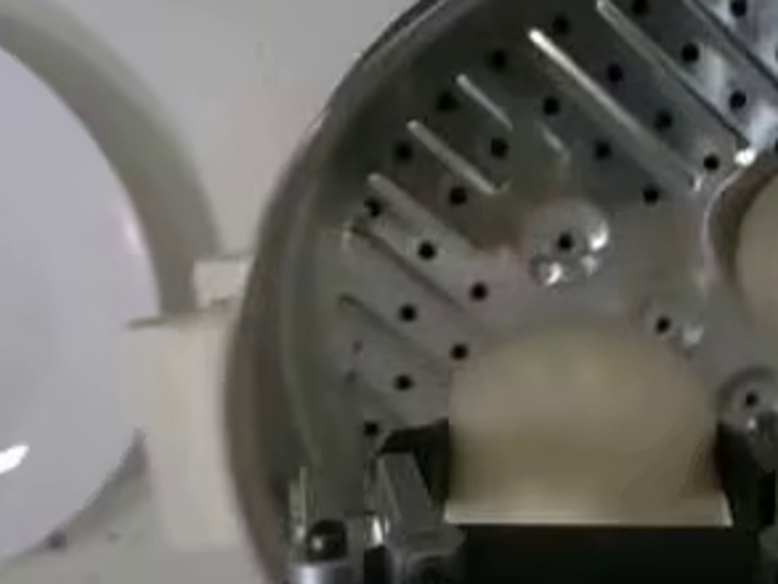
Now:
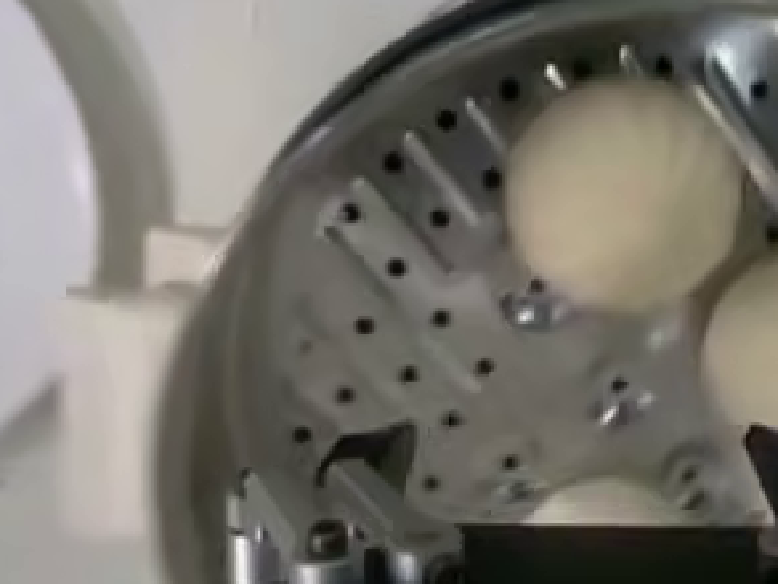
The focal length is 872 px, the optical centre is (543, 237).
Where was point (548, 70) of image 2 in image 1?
[531, 34]
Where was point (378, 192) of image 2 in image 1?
[394, 183]
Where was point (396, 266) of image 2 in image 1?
[426, 249]
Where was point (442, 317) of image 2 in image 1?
[479, 290]
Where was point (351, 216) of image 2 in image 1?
[374, 211]
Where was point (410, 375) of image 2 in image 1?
[459, 353]
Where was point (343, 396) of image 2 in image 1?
[402, 385]
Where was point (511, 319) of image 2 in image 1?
[544, 280]
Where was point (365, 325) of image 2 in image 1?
[408, 312]
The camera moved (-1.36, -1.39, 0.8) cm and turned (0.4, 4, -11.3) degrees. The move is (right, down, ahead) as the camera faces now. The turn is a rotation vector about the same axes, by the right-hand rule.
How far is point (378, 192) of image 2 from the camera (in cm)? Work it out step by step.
In image 1: (394, 183)
Lens distortion: small
With the camera's turn undone = (394, 183) rotated by (-0.4, -4, 11.3) degrees = (344, 154)
Disparity in y = 154 - 192 = -38 px
Pixels from centre = 154 - 237 = -83 px
Depth = (focal length * move down - pixels from centre * move ahead) / disparity = (872 * (-1.39) - (-83) * 0.8) / (-38) = (-1212.08 - (-66.4)) / (-38) = -1145.68 / (-38) = 30.1 cm
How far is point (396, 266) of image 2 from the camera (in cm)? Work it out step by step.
In image 1: (426, 249)
Lens distortion: small
With the camera's turn undone = (426, 249) rotated by (-0.4, -4, 11.3) degrees = (363, 226)
Disparity in y = 226 - 266 = -40 px
Pixels from centre = 226 - 237 = -11 px
Depth = (focal length * move down - pixels from centre * move ahead) / disparity = (872 * (-1.39) - (-11) * 0.8) / (-40) = (-1212.08 - (-8.8)) / (-40) = -1203.28 / (-40) = 30.1 cm
